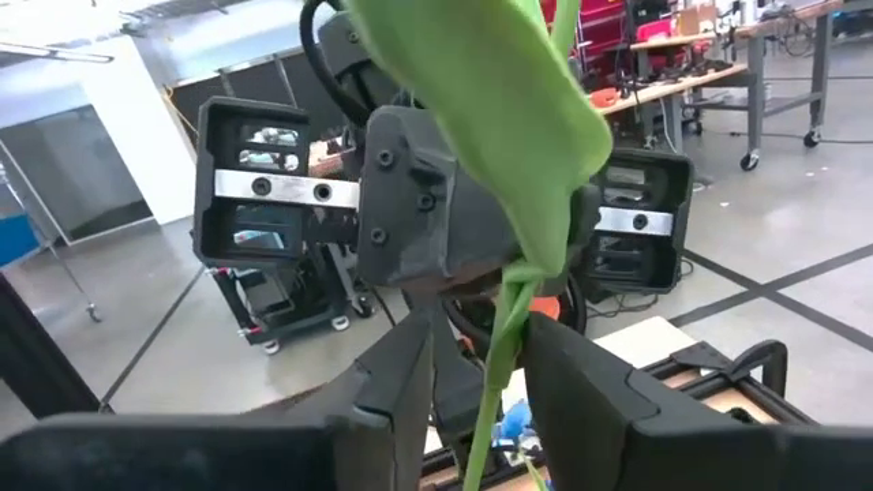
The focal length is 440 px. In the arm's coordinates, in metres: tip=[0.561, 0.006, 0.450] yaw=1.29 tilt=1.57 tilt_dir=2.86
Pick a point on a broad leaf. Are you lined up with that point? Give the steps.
Broad leaf: at (519, 124)
Where the gripper would land if lowered straight down: (481, 322)
Error right in the picture: about 0.018 m
Error up in the picture: about -0.025 m (as if seen from straight overhead; perspective puts the point's pixel above the landing spot)
Picture right, in the arm's axes = (cos(yaw), sin(yaw)) = (cos(1.29), sin(1.29)) = (0.277, 0.961)
Picture up, in the arm's axes = (-sin(yaw), cos(yaw)) = (-0.961, 0.277)
Move = error right * picture right + error up * picture up = 0.018 * (0.277, 0.961) + (-0.025) * (-0.961, 0.277) = (0.029, 0.010) m
New position = tip + move = (0.561, 0.006) + (0.029, 0.010) = (0.590, 0.016) m
Length of the move = sqrt(0.029^2 + 0.010^2) = 0.031 m
Lined up (within 0.02 m)? 0.031 >= 0.02, so no
